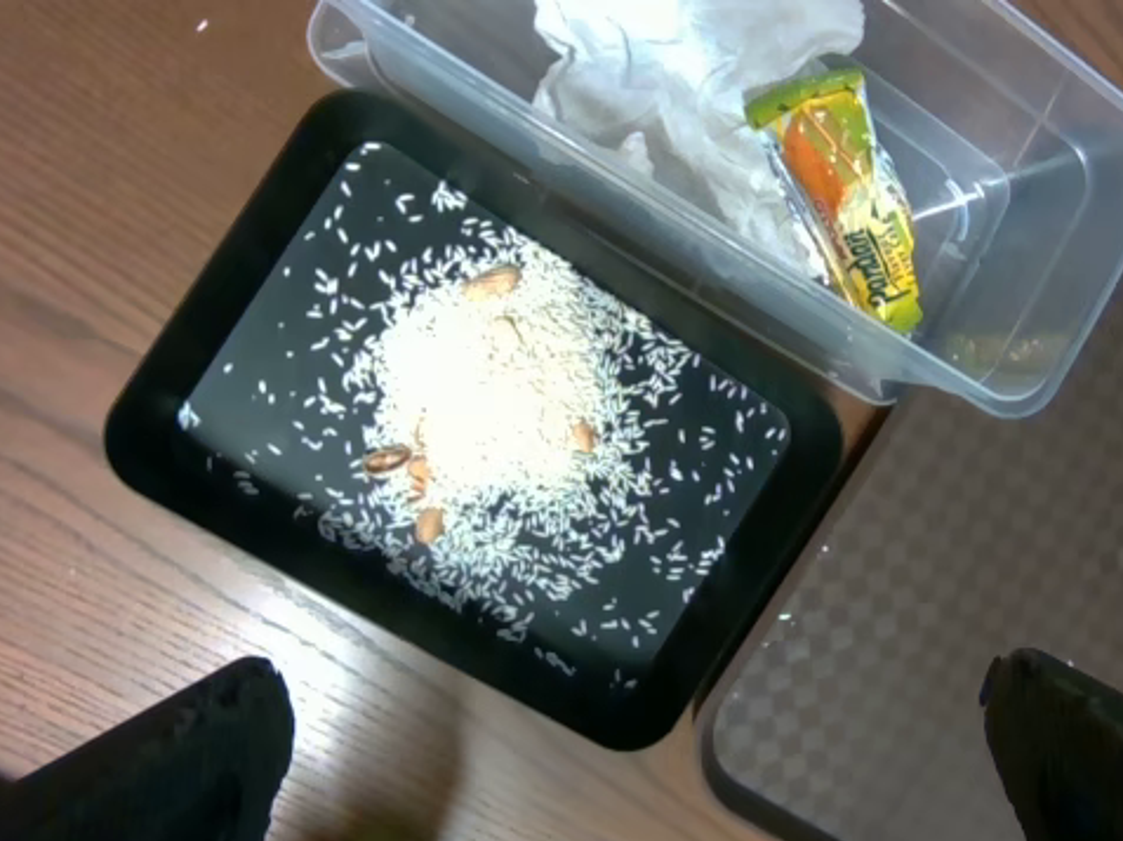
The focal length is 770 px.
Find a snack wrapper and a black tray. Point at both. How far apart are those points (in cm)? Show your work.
Snack wrapper: pixel (811, 118), depth ≈ 32.9 cm
Black tray: pixel (622, 707), depth ≈ 37.4 cm
Gap in the image plane ≈ 28.2 cm
Depth gap = 37.4 − 32.9 = 4.5 cm
Distance = √(gap in the image plane² + depth gap²) = √(28.2² + 4.5²) = 28.6 cm
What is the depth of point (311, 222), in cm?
33.7
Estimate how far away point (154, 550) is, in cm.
33.9
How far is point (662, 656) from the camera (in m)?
0.379
